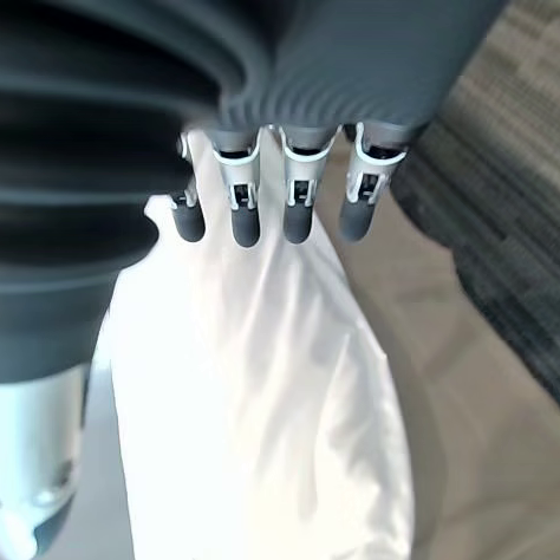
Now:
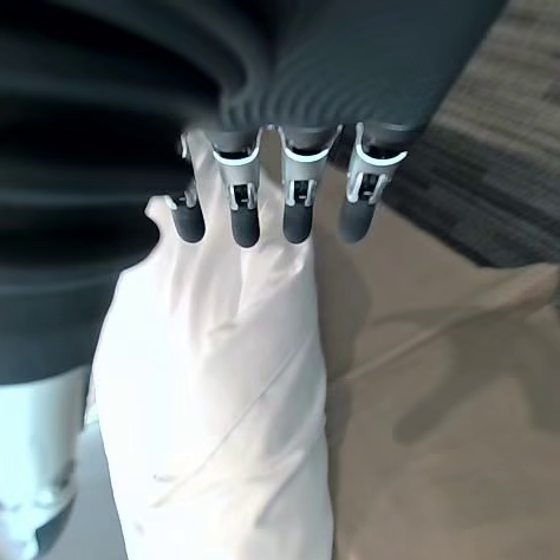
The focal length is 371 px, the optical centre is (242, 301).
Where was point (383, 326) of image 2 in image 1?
[441, 468]
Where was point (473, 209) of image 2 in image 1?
[556, 280]
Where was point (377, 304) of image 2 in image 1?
[439, 438]
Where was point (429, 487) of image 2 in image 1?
out of view
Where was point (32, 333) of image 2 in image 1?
on the gripper
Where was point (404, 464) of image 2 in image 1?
out of view
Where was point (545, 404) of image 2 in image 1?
out of view
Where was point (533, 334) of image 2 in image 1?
out of view
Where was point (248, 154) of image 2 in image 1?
on the gripper
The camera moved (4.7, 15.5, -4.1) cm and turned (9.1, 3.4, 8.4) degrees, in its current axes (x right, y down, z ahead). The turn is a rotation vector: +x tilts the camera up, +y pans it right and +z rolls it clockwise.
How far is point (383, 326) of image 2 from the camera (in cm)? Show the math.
Match in image 1: (441, 468)
Lens distortion: small
Corrected for the turn = (441, 468) rotated by (-9.1, -3.4, -8.4) degrees = (456, 505)
Shift in y = 505 − 326 = 179 px
Pixels from centre = 505 − 301 = 204 px
Depth = (focal length × move down − pixels from centre × move ahead) ÷ shift = (371 × 15.5 − 204 × (-4.1)) ÷ 179 = (5750.5 − (-836.4)) ÷ 179 = 6586.9 ÷ 179 = 36.8 cm
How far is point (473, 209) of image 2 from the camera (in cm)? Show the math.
Match in image 1: (556, 280)
Lens distortion: small
Corrected for the turn = (556, 280) rotated by (-9.1, -3.4, -8.4) degrees = (517, 297)
Shift in y = 297 − 209 = 88 px
Pixels from centre = 297 − 301 = -4 px
Depth = (focal length × move down − pixels from centre × move ahead) ÷ shift = (371 × 15.5 − (-4) × (-4.1)) ÷ 88 = (5750.5 − 16.4) ÷ 88 = 5734.1 ÷ 88 = 65.2 cm
